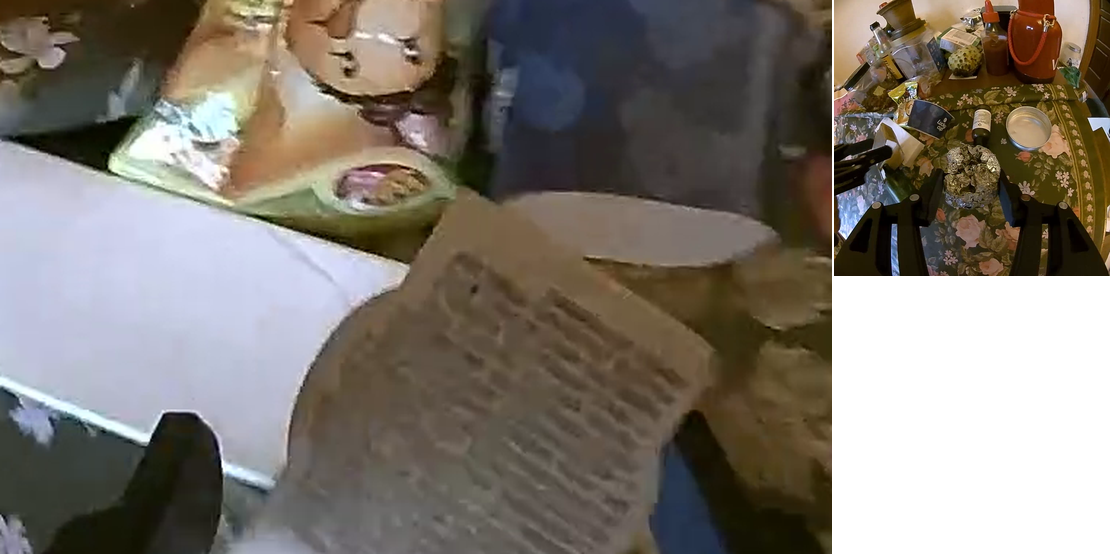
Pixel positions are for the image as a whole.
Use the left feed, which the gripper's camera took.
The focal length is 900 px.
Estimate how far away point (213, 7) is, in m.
0.166
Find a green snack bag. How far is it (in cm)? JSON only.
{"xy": [318, 27], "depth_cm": 17.1}
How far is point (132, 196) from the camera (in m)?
0.170
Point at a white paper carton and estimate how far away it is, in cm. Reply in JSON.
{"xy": [85, 289], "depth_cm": 16.5}
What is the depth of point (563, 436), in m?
0.107
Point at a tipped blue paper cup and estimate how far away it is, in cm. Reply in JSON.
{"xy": [624, 100], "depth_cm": 14.8}
